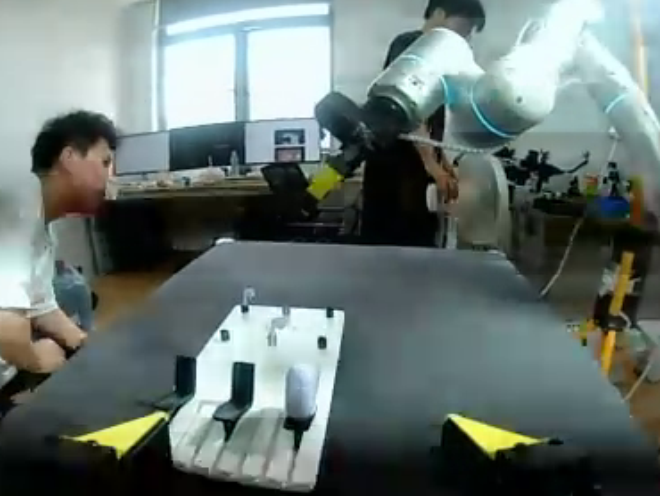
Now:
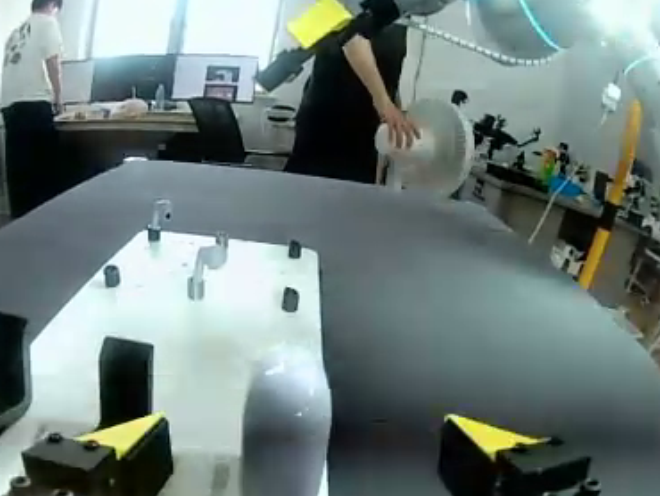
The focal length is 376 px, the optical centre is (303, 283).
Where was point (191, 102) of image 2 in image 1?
[263, 168]
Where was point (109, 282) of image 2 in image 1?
[223, 339]
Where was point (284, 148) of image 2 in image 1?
[354, 203]
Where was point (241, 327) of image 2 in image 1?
[295, 359]
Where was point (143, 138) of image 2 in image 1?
[223, 202]
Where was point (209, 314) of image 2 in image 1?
[280, 353]
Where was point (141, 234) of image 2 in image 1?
[236, 308]
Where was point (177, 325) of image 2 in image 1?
[262, 359]
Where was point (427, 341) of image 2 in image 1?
[400, 364]
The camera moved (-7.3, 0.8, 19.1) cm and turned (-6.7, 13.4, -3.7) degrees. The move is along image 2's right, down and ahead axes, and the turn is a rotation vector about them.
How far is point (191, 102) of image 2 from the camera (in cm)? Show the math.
Match in image 1: (263, 168)
Lens distortion: too large to triangulate
Depth by eye ≈ 156.5 cm
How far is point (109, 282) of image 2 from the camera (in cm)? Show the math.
Match in image 1: (223, 339)
Lens distortion: too large to triangulate
Depth by eye ≈ 22.2 cm
